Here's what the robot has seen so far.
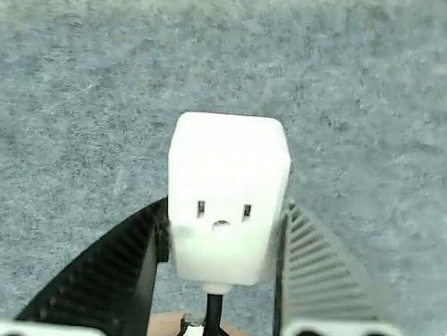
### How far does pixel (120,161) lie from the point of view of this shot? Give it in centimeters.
20

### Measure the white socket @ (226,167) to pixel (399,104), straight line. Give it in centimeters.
12

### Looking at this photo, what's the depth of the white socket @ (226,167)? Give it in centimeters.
10

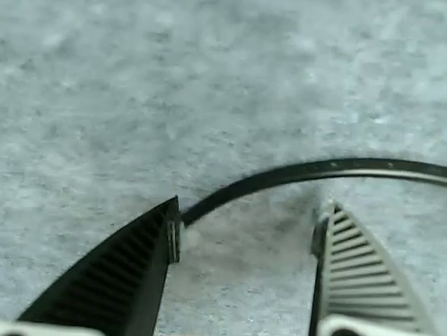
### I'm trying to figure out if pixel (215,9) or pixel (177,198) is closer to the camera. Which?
pixel (215,9)

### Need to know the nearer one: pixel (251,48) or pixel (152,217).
pixel (251,48)

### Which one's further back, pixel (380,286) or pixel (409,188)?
pixel (409,188)

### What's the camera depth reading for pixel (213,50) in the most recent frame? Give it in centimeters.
9

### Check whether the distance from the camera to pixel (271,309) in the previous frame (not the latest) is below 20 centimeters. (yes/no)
No.

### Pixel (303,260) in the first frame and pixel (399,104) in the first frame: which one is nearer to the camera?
pixel (303,260) in the first frame

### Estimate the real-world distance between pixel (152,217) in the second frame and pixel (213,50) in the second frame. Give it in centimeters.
5

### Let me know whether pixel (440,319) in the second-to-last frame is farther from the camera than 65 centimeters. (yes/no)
No.

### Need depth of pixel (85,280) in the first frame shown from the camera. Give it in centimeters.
9

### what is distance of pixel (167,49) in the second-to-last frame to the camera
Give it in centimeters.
17

